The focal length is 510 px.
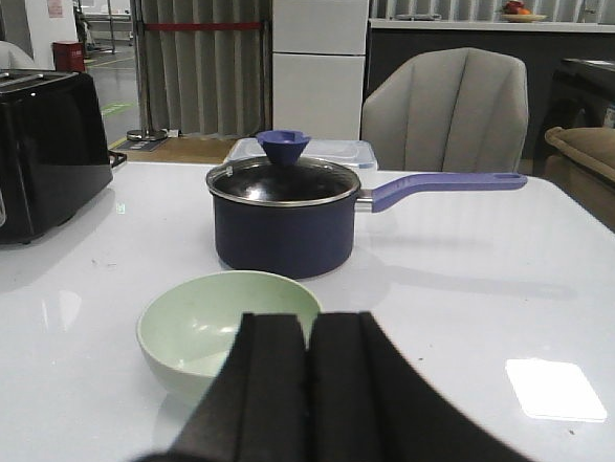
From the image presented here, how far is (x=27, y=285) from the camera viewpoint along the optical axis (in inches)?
20.63

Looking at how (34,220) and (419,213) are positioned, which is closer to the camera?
(34,220)

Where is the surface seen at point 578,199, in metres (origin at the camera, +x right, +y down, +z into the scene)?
(0.770, -0.090, 1.491)

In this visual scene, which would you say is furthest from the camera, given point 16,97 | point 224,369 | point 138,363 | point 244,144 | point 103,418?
point 244,144

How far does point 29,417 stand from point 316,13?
3.106 metres

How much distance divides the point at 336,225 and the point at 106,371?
25.7 cm

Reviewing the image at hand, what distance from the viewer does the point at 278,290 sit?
1.438 ft

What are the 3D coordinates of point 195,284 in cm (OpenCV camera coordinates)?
(-9.5, 4.5, 43.6)

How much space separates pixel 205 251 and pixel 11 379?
250mm

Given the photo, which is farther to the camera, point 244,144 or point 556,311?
point 244,144

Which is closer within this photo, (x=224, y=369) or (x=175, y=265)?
(x=224, y=369)

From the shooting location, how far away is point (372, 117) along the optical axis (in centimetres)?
156.3

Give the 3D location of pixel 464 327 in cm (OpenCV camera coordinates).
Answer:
(14.3, 8.7, 47.8)

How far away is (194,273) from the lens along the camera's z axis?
1.822 feet

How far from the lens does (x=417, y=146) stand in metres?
1.606

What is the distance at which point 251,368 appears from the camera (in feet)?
0.306

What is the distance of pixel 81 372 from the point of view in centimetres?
40.6

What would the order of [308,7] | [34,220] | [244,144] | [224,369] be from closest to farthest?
[224,369] < [34,220] < [244,144] < [308,7]

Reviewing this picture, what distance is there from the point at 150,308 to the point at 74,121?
0.382m

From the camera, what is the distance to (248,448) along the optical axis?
0.075 metres

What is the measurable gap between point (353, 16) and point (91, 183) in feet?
8.926

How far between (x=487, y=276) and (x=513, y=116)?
3.173 feet

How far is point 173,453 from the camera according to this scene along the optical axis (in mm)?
74
